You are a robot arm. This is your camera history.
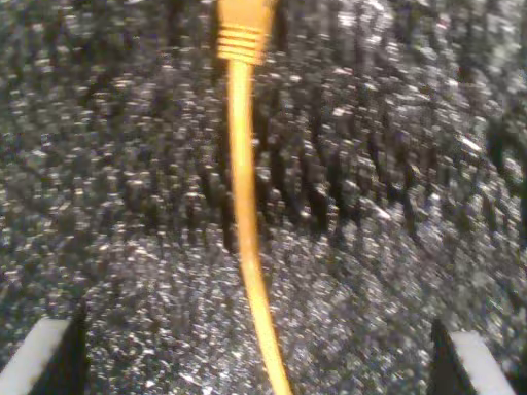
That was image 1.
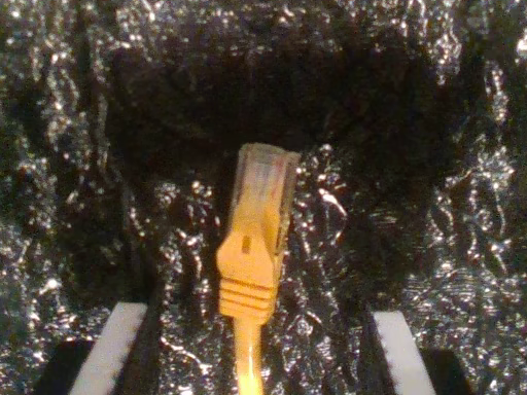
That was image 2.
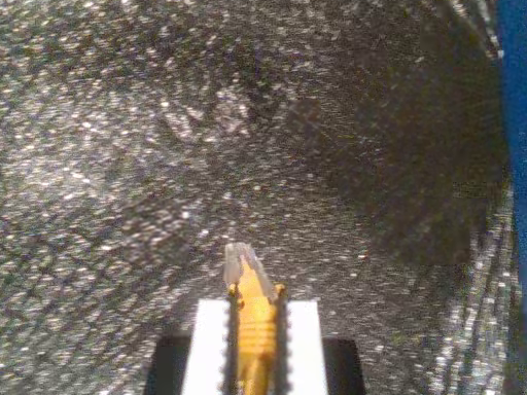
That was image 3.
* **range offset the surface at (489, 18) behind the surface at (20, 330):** 69 mm
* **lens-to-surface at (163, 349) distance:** 215 mm
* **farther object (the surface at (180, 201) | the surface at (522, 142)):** the surface at (522, 142)
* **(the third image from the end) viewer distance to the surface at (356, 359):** 228 mm
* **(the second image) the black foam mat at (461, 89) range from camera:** 129 mm
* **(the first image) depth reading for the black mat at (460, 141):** 200 mm
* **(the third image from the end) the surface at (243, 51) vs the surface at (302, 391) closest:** the surface at (243, 51)
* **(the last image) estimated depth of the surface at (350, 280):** 283 mm
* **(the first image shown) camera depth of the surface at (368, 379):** 231 mm
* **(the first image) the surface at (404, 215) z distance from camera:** 209 mm
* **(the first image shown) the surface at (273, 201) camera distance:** 204 mm
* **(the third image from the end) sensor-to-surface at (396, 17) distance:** 185 mm
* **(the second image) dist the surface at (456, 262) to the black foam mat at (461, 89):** 42 mm
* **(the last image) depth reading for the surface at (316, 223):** 277 mm
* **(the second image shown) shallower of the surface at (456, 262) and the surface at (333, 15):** the surface at (333, 15)
